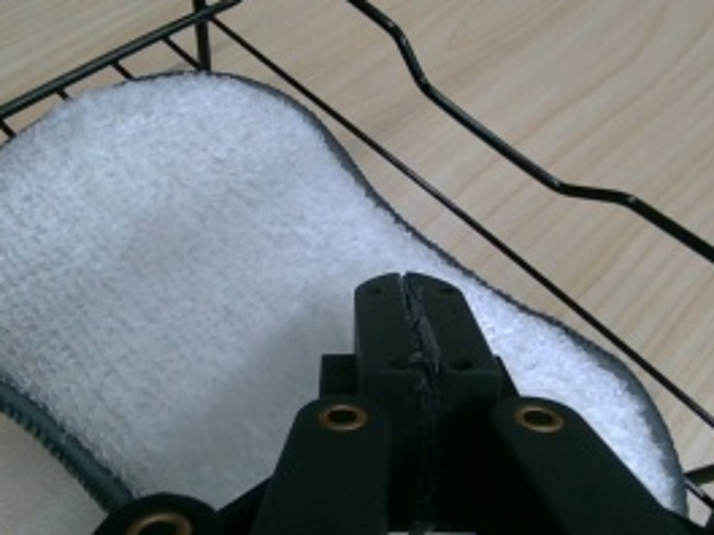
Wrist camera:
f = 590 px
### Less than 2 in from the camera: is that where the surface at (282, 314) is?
no

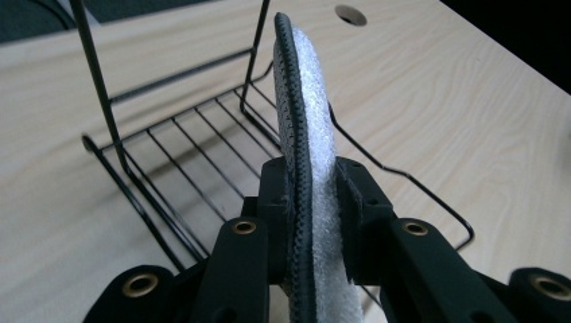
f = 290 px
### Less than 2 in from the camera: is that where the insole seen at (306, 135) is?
no

